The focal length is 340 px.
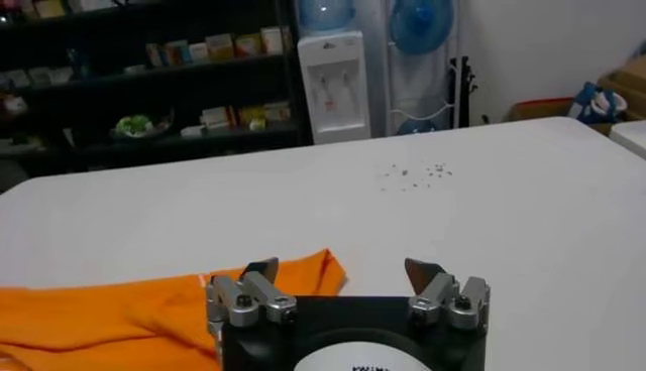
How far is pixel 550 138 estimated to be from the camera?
572mm

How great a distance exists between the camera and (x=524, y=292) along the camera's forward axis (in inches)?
12.68

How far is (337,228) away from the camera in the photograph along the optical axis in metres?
0.452

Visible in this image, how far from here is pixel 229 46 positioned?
1762 mm

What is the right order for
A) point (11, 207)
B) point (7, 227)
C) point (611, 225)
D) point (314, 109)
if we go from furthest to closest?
point (314, 109)
point (11, 207)
point (7, 227)
point (611, 225)

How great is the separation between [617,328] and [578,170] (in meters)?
0.273

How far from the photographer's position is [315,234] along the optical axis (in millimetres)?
448

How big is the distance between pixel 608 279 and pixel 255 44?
5.851ft

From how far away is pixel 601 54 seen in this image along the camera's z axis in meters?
1.729

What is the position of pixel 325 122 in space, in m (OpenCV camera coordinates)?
(-0.006, -0.334, 1.674)

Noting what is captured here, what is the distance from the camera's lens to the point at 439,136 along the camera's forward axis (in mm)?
648

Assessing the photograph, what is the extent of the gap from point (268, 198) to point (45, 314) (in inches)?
12.32

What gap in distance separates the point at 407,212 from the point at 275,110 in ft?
5.143

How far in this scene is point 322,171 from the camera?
59.4cm

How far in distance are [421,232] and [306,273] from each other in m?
0.153

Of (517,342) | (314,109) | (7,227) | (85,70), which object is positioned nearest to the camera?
(517,342)

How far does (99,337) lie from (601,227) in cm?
56.5

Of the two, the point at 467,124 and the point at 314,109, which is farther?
the point at 467,124

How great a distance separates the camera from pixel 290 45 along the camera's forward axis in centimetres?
169.0

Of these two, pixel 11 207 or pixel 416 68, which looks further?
pixel 416 68

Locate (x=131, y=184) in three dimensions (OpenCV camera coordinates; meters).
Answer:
(-0.393, -0.009, 0.669)

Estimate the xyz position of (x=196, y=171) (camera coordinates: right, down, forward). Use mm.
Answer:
(-263, -35, 674)

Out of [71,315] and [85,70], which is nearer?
[71,315]
